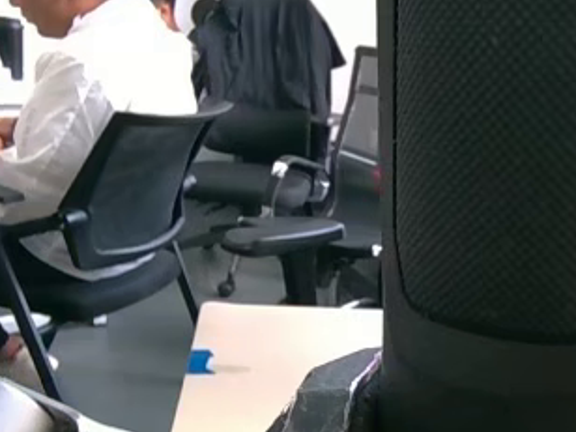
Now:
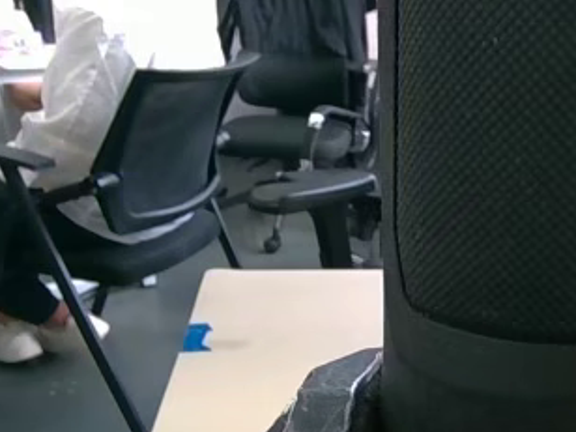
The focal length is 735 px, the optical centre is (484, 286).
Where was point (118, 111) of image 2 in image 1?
[92, 152]
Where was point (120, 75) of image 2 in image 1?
[98, 119]
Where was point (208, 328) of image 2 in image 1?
[210, 353]
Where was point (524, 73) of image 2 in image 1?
on the gripper
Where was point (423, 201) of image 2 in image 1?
on the gripper
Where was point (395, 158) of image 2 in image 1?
on the gripper
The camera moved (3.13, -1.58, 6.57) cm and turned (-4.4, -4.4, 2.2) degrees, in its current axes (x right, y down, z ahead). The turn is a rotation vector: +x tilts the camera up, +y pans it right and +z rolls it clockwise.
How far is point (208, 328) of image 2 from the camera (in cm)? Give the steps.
Match in image 1: (210, 353)
Lens distortion: small
With the camera's turn undone = (210, 353) rotated by (4.4, 4.4, -2.2) degrees = (275, 304)
Shift in x = 275 - 208 = 67 px
Pixels from centre = 275 - 484 = -209 px
Depth = (focal length · move right - pixels from centre · move ahead) / shift = (735 · 3.13 - (-209) · 6.57) / 67 = (2300.55 - (-1373.13)) / 67 = 3673.68 / 67 = 54.8 cm
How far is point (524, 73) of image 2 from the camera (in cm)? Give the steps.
Match in image 1: it moves with the camera, so can't triangulate
Depth by eye ≈ 6.0 cm
